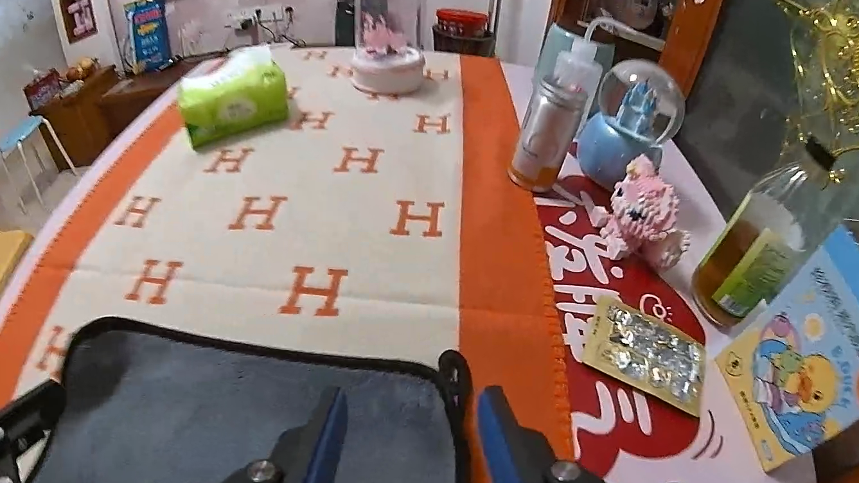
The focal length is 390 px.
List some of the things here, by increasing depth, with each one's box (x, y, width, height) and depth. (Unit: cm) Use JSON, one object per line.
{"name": "pink dragon figurine", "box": [591, 155, 99, 117], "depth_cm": 30.2}
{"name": "silver spray can", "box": [508, 39, 94, 154], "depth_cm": 30.5}
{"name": "glass dome ornament", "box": [576, 59, 109, 132], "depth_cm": 33.2}
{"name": "green tissue pack", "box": [177, 46, 112, 102], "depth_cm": 39.4}

